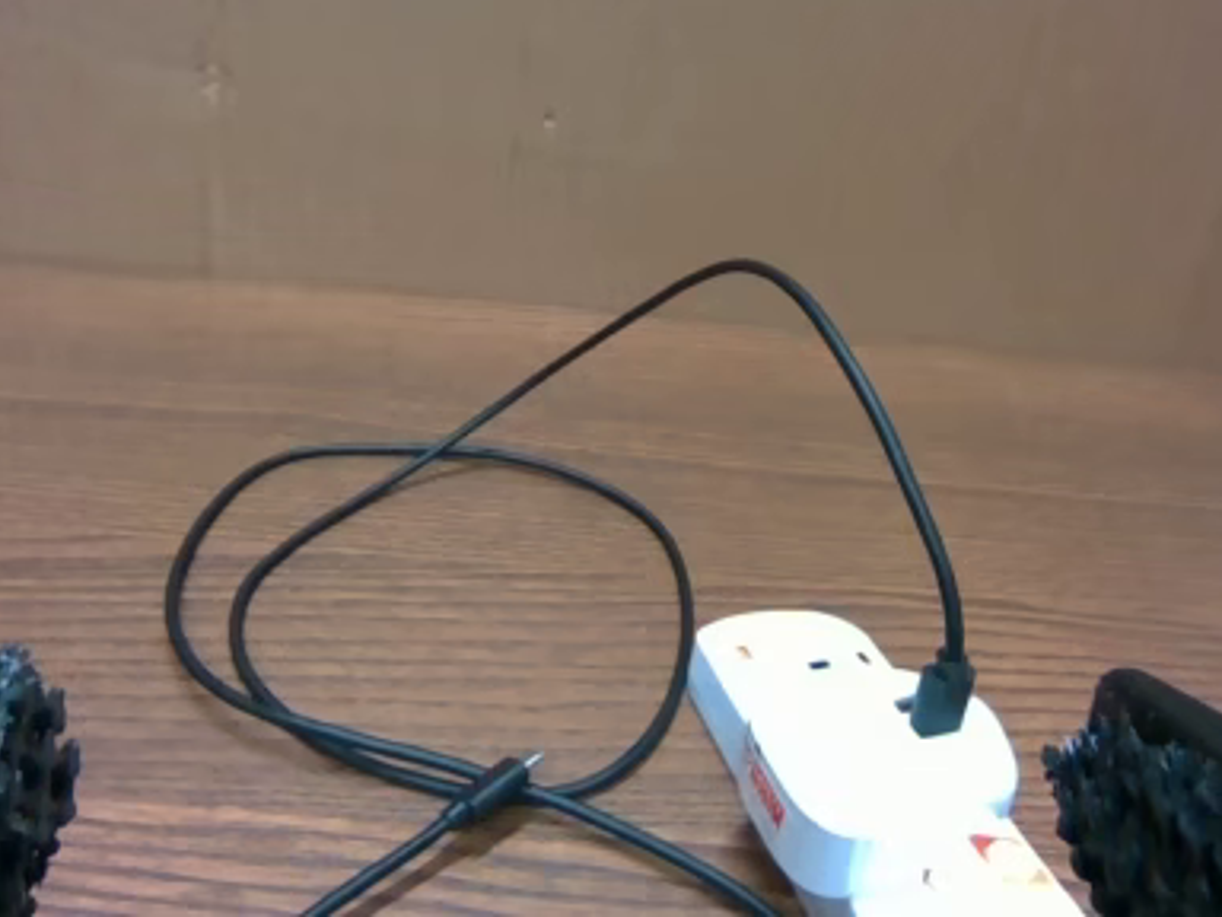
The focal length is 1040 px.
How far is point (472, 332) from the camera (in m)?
0.586
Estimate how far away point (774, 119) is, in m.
0.592
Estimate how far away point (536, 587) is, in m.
0.392
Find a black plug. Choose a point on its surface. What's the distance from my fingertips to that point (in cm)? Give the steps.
Where the fingertips would meet: pixel (584, 718), depth ≈ 9.5 cm
Black plug: pixel (946, 676), depth ≈ 26.6 cm
Forward = object depth - fingertip depth = 26.6 - 9.5 = 17.1 cm
Right of the fingertips ≈ 9.3 cm
Down from the fingertips ≈ 5.3 cm
Distance = sqrt(forward^2 + right^2 + down^2) = sqrt(17.1^2 + 9.3^2 + 5.3^2) = 20.2 cm
